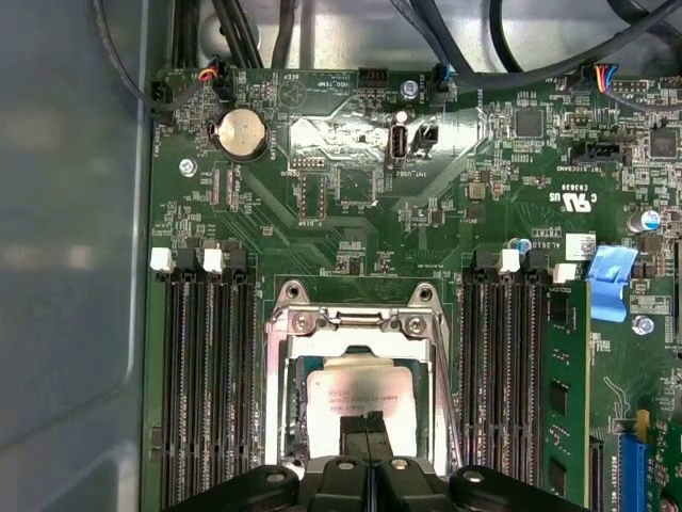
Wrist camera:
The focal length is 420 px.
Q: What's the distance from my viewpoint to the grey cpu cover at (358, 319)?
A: 173 millimeters
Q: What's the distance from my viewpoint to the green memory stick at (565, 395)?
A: 156 millimeters
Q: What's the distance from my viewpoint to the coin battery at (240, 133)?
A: 175 millimeters
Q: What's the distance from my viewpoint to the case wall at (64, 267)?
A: 131 millimeters
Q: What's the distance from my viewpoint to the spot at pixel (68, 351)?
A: 133 millimeters
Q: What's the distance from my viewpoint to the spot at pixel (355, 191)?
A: 180 millimeters
